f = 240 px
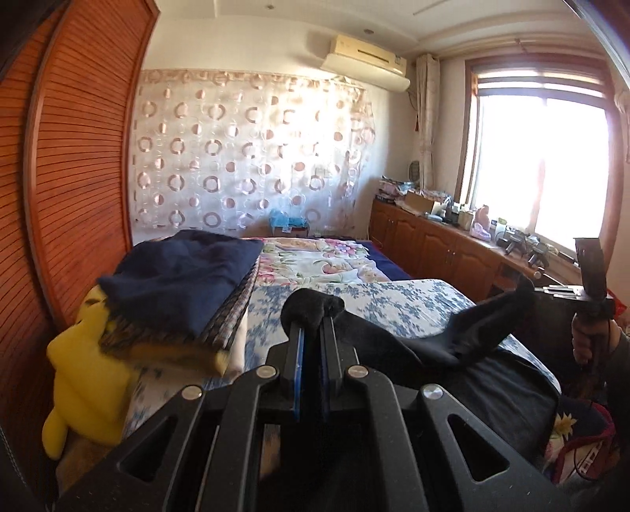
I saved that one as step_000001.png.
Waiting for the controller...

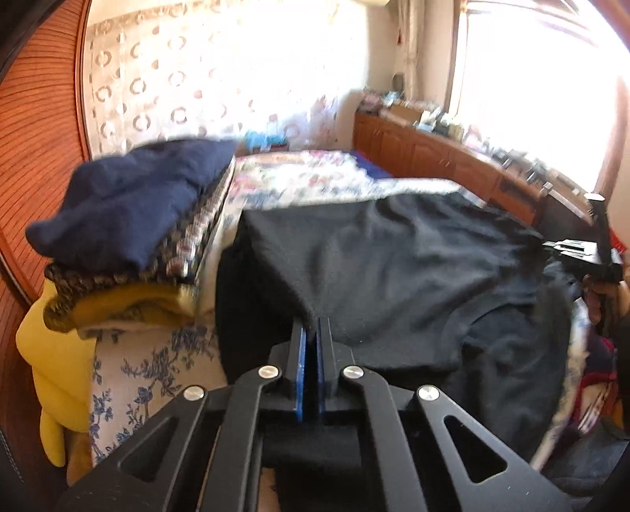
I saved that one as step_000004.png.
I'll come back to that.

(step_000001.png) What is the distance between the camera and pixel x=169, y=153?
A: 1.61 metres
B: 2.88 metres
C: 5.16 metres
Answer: A: 1.61 metres
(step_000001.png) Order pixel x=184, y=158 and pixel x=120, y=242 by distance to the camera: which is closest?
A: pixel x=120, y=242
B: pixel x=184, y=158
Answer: A: pixel x=120, y=242
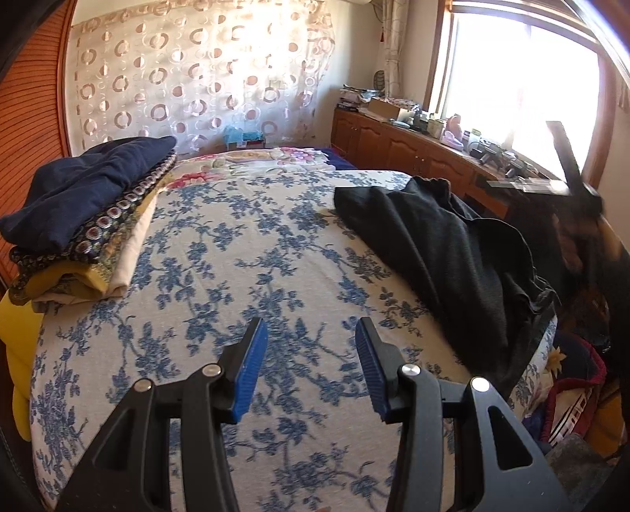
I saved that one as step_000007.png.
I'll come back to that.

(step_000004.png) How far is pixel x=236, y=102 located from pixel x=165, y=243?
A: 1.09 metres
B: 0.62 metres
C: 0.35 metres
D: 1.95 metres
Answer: D: 1.95 metres
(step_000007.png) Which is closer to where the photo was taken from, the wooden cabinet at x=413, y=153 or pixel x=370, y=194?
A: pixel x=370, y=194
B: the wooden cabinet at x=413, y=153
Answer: A: pixel x=370, y=194
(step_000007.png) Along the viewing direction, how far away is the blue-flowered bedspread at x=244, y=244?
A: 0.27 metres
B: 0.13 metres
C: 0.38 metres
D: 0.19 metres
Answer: A: 0.27 metres
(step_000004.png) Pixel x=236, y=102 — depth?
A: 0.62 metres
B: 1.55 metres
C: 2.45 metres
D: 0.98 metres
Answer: B: 1.55 metres
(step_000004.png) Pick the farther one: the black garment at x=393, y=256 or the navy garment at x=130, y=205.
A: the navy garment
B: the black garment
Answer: B: the black garment
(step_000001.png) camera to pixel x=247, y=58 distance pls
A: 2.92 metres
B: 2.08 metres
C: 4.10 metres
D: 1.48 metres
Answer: D: 1.48 metres
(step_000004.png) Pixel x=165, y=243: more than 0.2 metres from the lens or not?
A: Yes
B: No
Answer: B: No
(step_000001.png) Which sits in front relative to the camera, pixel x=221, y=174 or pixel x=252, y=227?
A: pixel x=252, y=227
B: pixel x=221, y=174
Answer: B: pixel x=221, y=174
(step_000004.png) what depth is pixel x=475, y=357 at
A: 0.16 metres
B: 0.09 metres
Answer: A: 0.16 metres
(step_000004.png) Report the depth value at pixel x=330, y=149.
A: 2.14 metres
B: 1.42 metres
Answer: A: 2.14 metres
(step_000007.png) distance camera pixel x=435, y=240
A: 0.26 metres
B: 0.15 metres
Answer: A: 0.26 metres
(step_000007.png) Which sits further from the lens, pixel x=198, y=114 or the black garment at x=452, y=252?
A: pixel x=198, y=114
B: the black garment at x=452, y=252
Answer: A: pixel x=198, y=114
